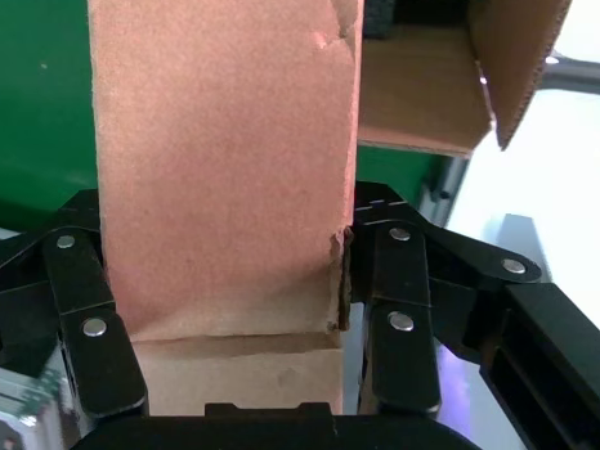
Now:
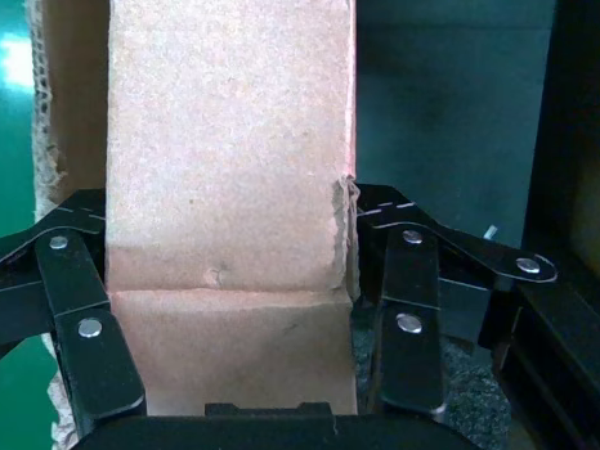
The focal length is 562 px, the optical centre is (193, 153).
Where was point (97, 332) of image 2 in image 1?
on the gripper
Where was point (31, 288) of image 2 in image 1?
on the gripper
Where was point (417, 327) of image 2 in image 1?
on the gripper
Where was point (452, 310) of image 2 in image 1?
on the gripper
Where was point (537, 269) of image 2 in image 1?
on the gripper
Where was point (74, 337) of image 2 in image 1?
on the gripper
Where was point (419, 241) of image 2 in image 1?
on the gripper
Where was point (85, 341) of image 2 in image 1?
on the gripper
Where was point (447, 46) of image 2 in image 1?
out of view
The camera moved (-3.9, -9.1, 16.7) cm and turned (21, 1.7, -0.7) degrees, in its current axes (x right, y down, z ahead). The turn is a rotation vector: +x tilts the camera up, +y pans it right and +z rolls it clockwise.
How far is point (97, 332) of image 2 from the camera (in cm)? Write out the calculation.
Same point in image 1: it moves with the camera, so can't triangulate
Depth: about 9.5 cm
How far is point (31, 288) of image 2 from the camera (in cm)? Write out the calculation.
Same point in image 1: it moves with the camera, so can't triangulate
Depth: about 12.0 cm
